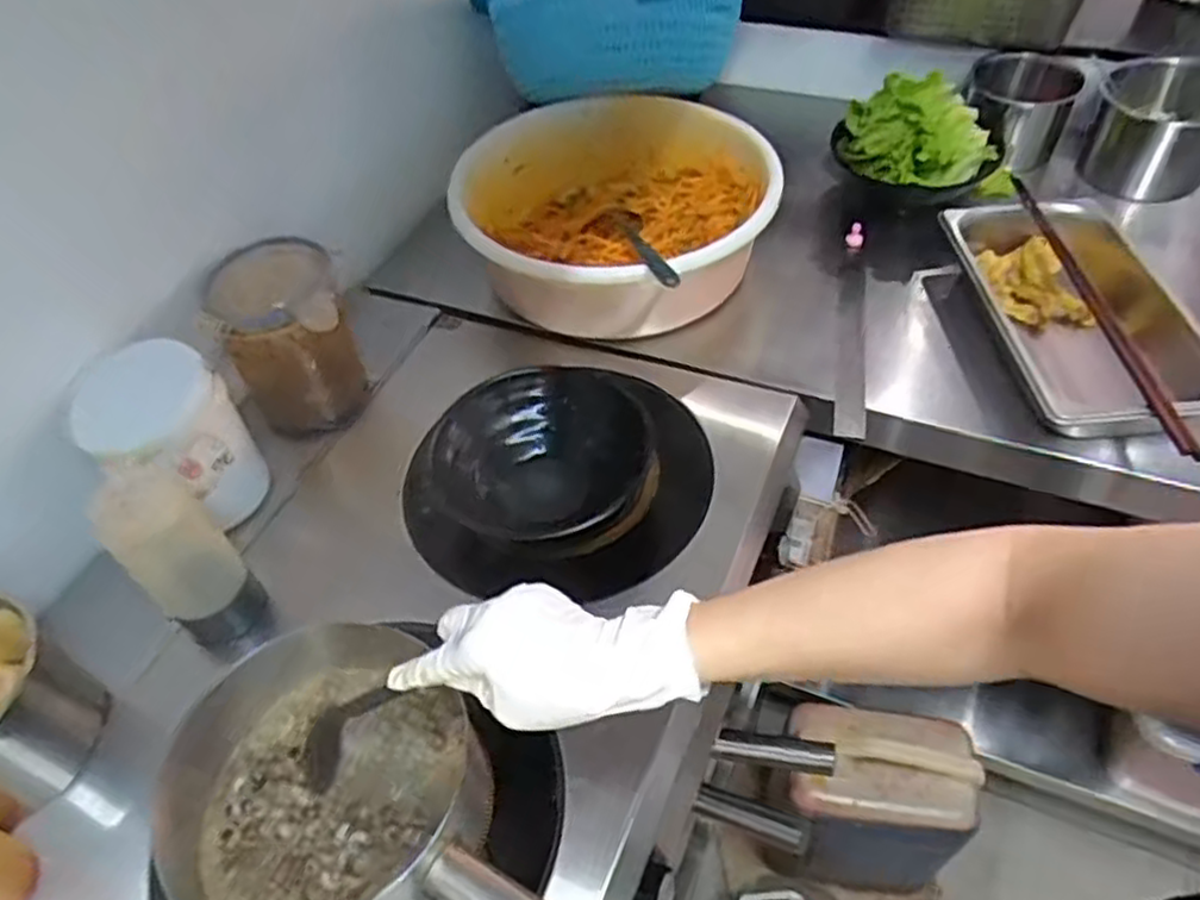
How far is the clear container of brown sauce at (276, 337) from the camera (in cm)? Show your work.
Endpoints: (254, 241), (314, 435)
Real size ≈ 19.9 cm
Size in the image = √((314 − 254)² + (435 − 241)²) = 203 px
Focal length ≈ 840 px
Distance = focal length × real size ÷ size in the image = 840 × 19.9 ÷ 203 = 82.3 cm
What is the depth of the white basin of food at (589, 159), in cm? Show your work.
Endpoints: (446, 200), (781, 200)
Real size ≈ 37.3 cm
Size in the image = 781 − 446 = 335 px
Distance = focal length × real size ÷ size in the image = 840 × 37.3 ÷ 335 = 93.5 cm
